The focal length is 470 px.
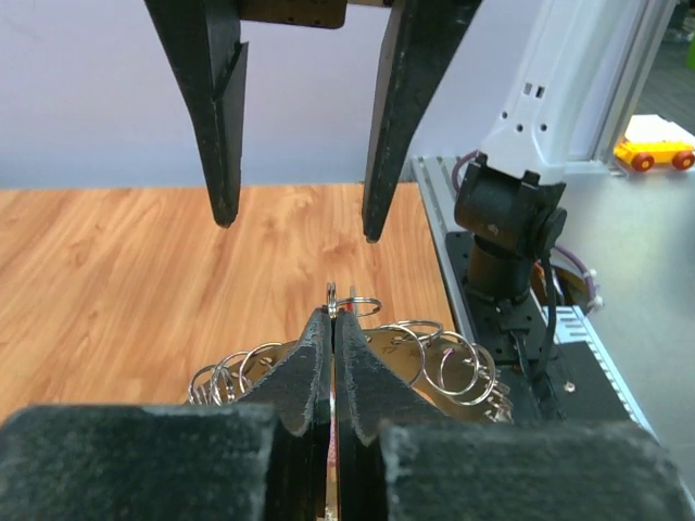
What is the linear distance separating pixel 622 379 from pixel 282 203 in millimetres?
444

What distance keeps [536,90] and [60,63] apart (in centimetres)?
62.8

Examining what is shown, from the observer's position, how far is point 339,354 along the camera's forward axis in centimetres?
10.8

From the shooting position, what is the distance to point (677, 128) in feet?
8.44

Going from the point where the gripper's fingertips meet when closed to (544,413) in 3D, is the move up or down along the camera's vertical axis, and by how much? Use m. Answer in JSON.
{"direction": "down", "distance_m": 0.108}

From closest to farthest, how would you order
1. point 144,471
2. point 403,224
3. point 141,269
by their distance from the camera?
1. point 144,471
2. point 141,269
3. point 403,224

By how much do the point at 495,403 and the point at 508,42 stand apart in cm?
50.6

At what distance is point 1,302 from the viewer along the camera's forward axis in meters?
0.49

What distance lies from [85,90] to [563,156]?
642 millimetres

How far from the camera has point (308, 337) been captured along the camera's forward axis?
119 millimetres

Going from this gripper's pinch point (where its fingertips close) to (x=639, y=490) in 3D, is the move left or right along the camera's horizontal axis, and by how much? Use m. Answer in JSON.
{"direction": "right", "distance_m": 0.023}

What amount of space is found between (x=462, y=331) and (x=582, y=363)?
109 millimetres

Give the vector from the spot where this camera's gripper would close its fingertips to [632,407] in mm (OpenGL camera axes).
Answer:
(241, -104, -241)

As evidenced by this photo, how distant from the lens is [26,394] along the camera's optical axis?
0.40 meters

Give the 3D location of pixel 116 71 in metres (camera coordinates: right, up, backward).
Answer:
(-0.325, 0.266, -0.652)

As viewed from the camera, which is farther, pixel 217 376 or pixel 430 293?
pixel 430 293

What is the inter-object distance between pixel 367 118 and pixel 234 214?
0.59 m

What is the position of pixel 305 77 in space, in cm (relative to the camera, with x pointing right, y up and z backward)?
(-6.0, 26.0, -66.8)

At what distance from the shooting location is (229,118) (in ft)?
0.47

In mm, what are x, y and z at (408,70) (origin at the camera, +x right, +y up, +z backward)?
(17, 52, -129)

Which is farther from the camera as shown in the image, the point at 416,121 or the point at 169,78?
the point at 169,78

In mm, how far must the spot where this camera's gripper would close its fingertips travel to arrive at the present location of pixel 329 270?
385

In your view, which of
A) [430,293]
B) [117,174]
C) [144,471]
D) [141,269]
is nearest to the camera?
[144,471]

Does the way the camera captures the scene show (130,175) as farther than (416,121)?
Yes

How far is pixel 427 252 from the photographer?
0.56 meters

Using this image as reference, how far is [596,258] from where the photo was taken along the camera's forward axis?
547 mm

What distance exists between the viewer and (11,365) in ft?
1.40
